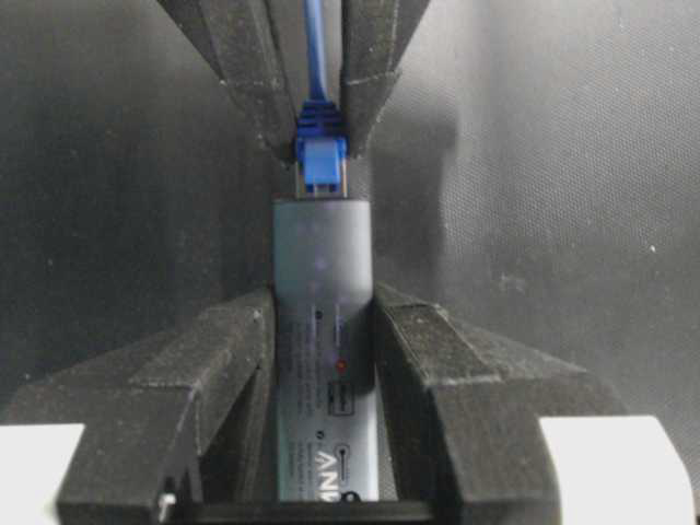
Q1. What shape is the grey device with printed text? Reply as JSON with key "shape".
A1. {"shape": "rectangular"}

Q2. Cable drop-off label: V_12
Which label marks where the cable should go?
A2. Label V_12

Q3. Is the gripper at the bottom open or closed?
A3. It is closed around a grey device with printed text.

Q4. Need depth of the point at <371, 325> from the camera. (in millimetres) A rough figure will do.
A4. 141 mm.

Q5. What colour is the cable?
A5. The cable is blue.

